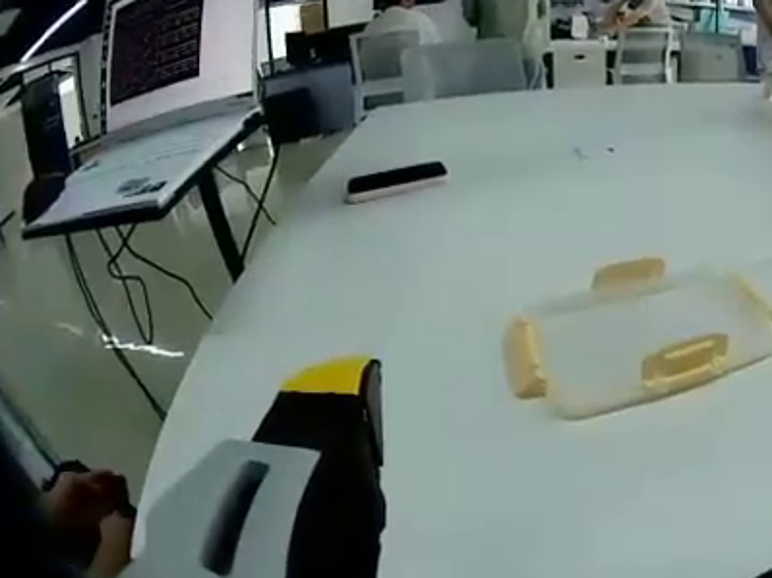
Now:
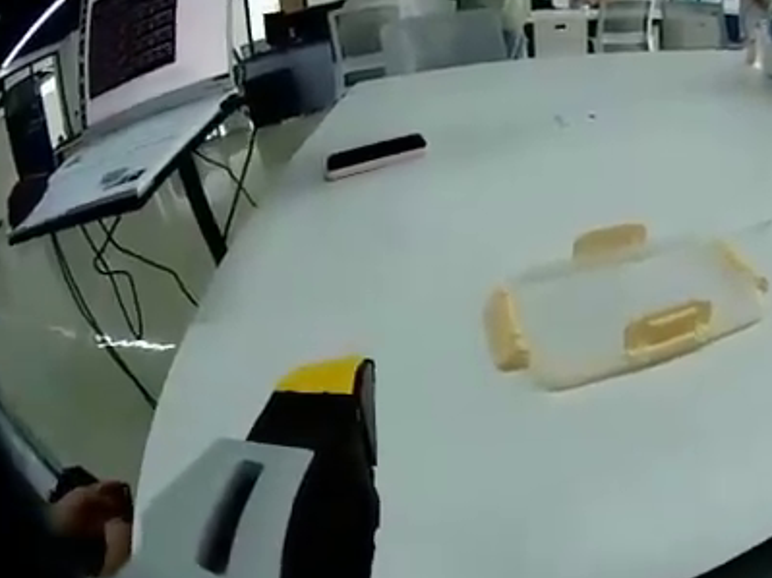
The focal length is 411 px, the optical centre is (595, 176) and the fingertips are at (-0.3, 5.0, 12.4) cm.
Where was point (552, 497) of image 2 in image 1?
[564, 520]
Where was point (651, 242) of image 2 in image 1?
[669, 276]
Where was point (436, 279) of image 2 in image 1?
[455, 305]
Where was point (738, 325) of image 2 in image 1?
[753, 358]
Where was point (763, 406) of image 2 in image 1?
out of view
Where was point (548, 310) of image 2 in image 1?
[567, 341]
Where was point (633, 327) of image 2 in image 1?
[650, 359]
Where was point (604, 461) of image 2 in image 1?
[618, 487]
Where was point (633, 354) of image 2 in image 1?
[650, 385]
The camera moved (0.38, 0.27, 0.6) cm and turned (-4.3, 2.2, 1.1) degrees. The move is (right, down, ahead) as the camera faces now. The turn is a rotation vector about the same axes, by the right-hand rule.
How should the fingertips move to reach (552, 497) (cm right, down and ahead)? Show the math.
Match in image 1: (564, 520)
Lens distortion: too large to triangulate
Depth by eye ≈ 15.4 cm
Right of the camera ≈ -2.1 cm
Down from the camera ≈ 15.7 cm
From the fingertips = (right, down, depth) - fingertips = (-2.1, 15.7, 15.4) - (-0.3, 5.0, 12.4) = (-1.8, 10.7, 3.0) cm
Between the fingers? no
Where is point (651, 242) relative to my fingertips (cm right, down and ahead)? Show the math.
Match in image 1: (669, 276)
Lens distortion: small
Without the rotation = (669, 276) rotated by (4.3, -2.2, -1.1) degrees = (653, 242)
Disparity in x = 653 - 651 = 2 px, too small to triangulate
Depth by eye ≈ 35.2 cm
Right of the camera = (x - centre x) × depth / focal length = (651 - 595) × 35.2 / 411 = 4.8 cm
Down from the camera = (y - centre y) × depth / focal length = (242 - 176) × 35.2 / 411 = 5.7 cm
From the fingertips = (right, down, depth) - fingertips = (4.8, 5.7, 35.2) - (-0.3, 5.0, 12.4) = (5.1, 0.7, 22.8) cm
Between the fingers? no
